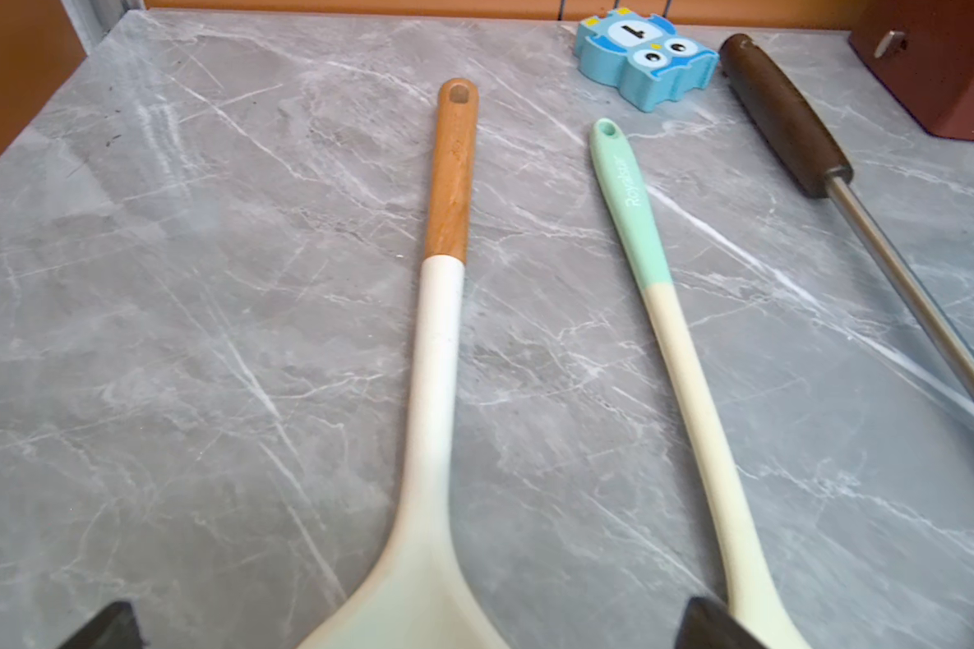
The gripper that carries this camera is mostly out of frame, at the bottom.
<question>Say the move that gets the fingers lined up with the wood handle seen at [450, 187]. Roughly is fine.</question>
<answer>right 2 centimetres, up 3 centimetres</answer>
<question>How far ahead of your fingertips is the wood handle seen at [450, 187], counting only the way the gripper faces? Roughly is fine.</question>
<answer>roughly 18 centimetres</answer>
